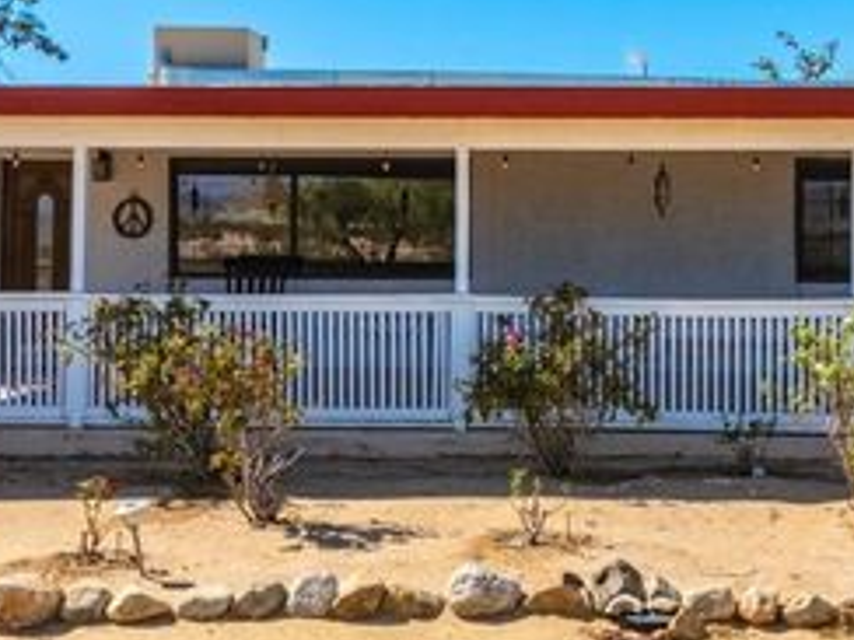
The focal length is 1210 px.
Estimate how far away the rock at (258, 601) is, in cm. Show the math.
Opposite edges: (231, 605), (287, 598)
True size: about 25.9 cm
Size in pixels = sqrt((287 - 231)^2 + (605 - 598)^2) = 56 px
Depth = focal length * true size / size in pixels = 1210 * 25.9 / 56 = 559.6 cm
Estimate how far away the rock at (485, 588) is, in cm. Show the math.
Opposite edges: (445, 593), (525, 593)
True size: about 36.4 cm
Size in pixels = 525 - 445 = 80 px
Depth = focal length * true size / size in pixels = 1210 * 36.4 / 80 = 550.5 cm
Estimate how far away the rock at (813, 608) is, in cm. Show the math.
Opposite edges: (780, 611), (839, 611)
True size: about 26.7 cm
Size in pixels = 839 - 780 = 59 px
Depth = focal length * true size / size in pixels = 1210 * 26.7 / 59 = 547.6 cm
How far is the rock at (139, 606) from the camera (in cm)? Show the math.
Opposite edges: (106, 611), (172, 606)
True size: about 30.1 cm
Size in pixels = sqrt((172 - 106)^2 + (611 - 606)^2) = 66 px
Depth = focal length * true size / size in pixels = 1210 * 30.1 / 66 = 551.8 cm
